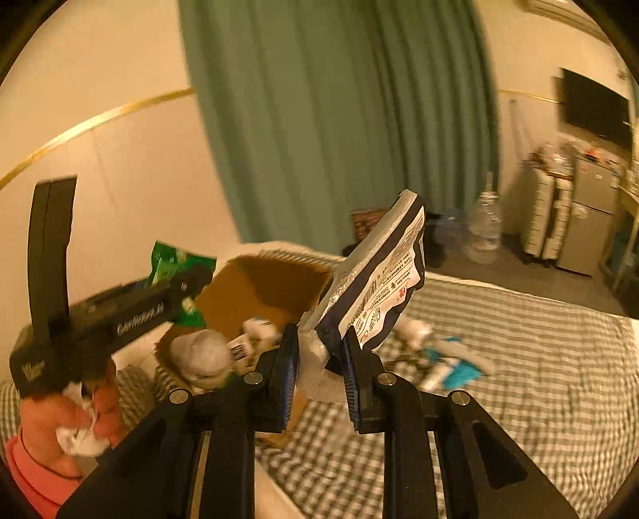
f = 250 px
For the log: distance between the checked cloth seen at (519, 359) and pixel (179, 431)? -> 44.6 cm.
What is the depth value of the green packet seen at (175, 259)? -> 17.4 cm.
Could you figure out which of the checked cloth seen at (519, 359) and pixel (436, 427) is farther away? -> The checked cloth seen at (519, 359).
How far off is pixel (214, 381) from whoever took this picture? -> 27.2 cm.
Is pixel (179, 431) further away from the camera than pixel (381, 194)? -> No.
